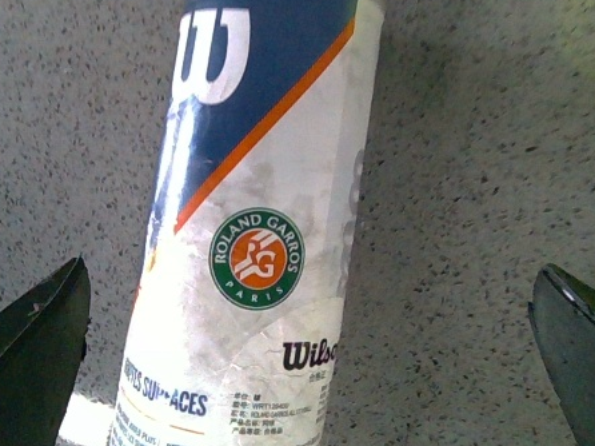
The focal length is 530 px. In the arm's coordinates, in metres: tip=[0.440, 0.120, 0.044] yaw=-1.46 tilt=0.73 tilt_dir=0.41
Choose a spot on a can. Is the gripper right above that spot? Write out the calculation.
Can: pixel (235, 331)
Where the gripper would land: (338, 265)
Gap right in the picture ≈ -0.028 m
Gap up in the picture ≈ -0.020 m
Picture right, in the arm's axes = (cos(yaw), sin(yaw)) = (cos(-1.46), sin(-1.46)) = (0.111, -0.994)
Picture up, in the arm's axes = (-sin(yaw), cos(yaw)) = (0.994, 0.111)
Move = gap right * picture right + gap up * picture up = -0.028 * (0.111, -0.994) + (-0.020) * (0.994, 0.111) = (-0.023, 0.026) m
Goal = tip + move = (0.440, 0.120) + (-0.023, 0.026) = (0.417, 0.146) m
Distance to move = sqrt((-0.023)^2 + 0.026^2) = 0.035 m
Lined up (within 0.02 m)? 0.035 >= 0.02, so no
